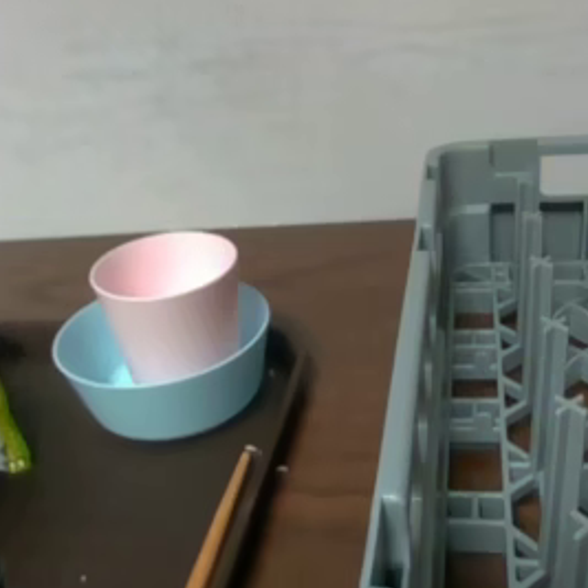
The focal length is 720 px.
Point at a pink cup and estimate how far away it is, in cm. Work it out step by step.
Pixel: (190, 320)
Opposite edges: (111, 324), (236, 282)
Apparent span = sqrt((236 - 111)^2 + (324 - 282)^2) = 132 px
Actual span ≈ 6.5 cm
Depth = focal length * actual span / apparent span = 720 * 6.5 / 132 = 35.5 cm
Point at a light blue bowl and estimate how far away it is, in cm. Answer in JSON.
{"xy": [164, 410], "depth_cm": 36.0}
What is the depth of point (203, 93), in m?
0.578
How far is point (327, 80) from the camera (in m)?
0.563
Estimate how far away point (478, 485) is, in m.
0.318
